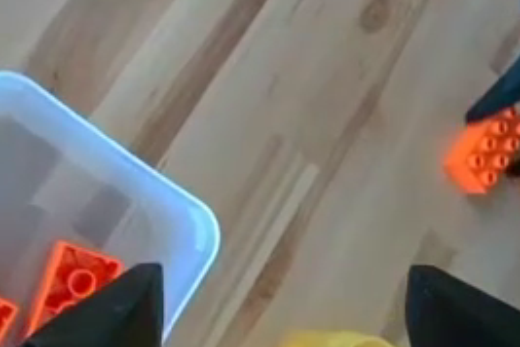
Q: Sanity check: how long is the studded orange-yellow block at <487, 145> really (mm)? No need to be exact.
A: 65 millimeters.
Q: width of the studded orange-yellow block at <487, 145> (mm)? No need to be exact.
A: 41 millimeters.
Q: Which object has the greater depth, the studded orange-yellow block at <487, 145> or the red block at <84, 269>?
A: The studded orange-yellow block.
